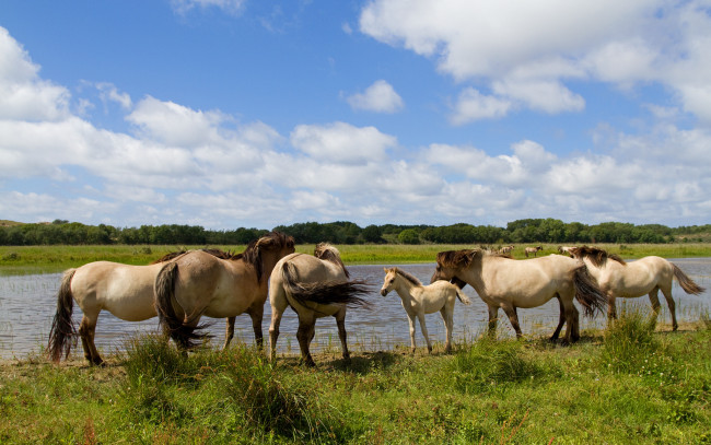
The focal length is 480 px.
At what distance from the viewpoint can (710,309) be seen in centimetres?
1368

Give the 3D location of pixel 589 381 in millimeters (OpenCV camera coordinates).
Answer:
(2817, 1913, 5730)

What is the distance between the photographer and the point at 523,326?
38.0 ft

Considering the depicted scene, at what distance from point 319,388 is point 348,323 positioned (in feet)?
24.2

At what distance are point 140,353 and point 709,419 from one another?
5.90 meters

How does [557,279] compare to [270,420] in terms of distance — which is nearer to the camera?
[270,420]

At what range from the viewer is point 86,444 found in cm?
363

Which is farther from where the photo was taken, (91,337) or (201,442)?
(91,337)

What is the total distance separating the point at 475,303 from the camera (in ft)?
52.5

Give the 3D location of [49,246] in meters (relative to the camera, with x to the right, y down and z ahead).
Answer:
(-28.28, 2.23, 43.94)

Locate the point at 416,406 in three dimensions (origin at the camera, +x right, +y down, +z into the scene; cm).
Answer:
(63, 192, 495)

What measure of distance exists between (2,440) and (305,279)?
384 centimetres

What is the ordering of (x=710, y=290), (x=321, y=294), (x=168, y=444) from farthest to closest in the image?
(x=710, y=290), (x=321, y=294), (x=168, y=444)

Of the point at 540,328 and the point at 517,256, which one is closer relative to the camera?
the point at 540,328

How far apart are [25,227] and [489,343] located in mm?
68467

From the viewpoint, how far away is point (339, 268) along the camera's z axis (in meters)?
7.72

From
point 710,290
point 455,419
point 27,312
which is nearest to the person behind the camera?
point 455,419

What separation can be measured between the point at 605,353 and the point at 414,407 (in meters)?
3.14

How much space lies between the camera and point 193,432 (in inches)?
161

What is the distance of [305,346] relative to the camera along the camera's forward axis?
7.04 metres

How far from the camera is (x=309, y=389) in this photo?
459 centimetres

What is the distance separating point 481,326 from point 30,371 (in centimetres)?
843

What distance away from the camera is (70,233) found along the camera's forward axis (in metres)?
51.7
